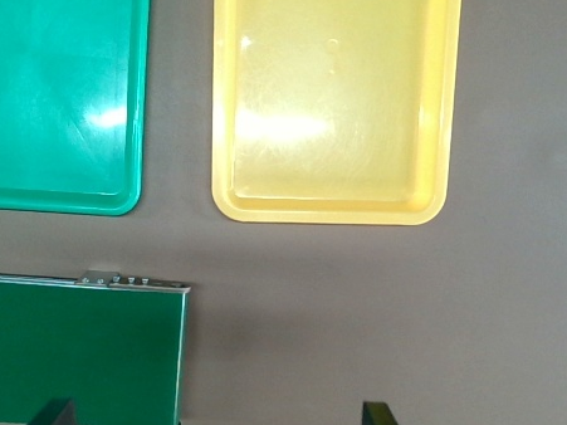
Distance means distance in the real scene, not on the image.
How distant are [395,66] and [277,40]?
0.452ft

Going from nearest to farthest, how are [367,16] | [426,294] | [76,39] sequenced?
[76,39] < [367,16] < [426,294]

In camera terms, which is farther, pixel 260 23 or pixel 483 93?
pixel 483 93

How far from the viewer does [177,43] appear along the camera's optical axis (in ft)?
1.76

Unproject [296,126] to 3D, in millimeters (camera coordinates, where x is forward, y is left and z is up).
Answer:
(560, -14, 97)

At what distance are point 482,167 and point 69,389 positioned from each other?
526mm

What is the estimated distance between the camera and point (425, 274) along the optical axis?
597 millimetres

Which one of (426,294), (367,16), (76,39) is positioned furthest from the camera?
(426,294)

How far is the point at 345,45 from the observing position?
1.837 ft

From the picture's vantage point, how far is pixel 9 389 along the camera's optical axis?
470mm

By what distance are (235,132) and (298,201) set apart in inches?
4.17

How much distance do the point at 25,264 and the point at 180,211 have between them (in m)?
0.18

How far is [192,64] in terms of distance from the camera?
540 mm

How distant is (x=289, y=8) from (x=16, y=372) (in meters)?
0.48

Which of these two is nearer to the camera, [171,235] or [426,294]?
[171,235]

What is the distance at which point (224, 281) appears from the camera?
0.56m

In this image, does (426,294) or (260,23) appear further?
(426,294)

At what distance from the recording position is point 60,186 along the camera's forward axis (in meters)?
0.53

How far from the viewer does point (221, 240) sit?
559mm

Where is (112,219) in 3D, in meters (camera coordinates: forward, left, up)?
(0.540, 0.193, -0.008)

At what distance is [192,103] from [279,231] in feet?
0.57

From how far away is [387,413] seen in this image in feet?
0.44

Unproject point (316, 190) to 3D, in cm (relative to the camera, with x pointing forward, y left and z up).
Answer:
(56.9, -3.7, 2.5)
